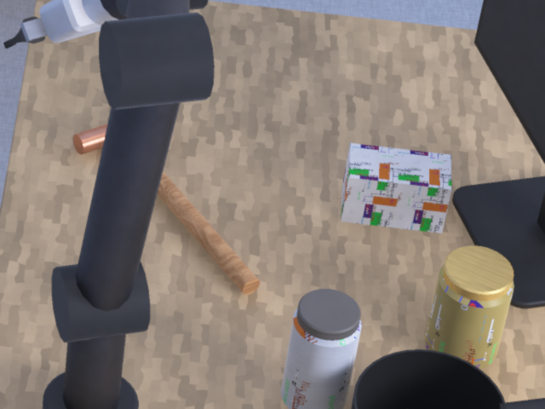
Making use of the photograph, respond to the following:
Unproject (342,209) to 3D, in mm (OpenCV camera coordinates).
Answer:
(87, 6, 2865)

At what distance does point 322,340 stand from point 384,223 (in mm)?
370

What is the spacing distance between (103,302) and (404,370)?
1.276 ft

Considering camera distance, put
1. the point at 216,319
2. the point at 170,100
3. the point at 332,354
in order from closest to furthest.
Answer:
the point at 170,100
the point at 332,354
the point at 216,319

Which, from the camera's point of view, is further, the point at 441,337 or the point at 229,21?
the point at 229,21

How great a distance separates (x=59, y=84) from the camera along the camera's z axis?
3008mm

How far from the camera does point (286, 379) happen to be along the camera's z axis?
8.534ft

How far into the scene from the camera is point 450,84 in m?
3.104

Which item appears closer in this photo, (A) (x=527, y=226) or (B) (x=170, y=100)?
(B) (x=170, y=100)

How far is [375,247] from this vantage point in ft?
9.331

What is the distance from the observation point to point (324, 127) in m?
3.006

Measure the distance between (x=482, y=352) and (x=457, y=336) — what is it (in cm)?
4.1

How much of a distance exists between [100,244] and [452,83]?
2.995 ft

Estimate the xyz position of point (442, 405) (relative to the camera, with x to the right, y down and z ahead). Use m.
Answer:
(0.193, 0.228, 2.628)

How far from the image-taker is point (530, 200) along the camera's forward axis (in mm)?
2929

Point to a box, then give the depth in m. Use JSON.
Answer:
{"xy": [396, 187], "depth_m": 2.831}

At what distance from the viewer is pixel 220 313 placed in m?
2.726

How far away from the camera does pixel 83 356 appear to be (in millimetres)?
2468
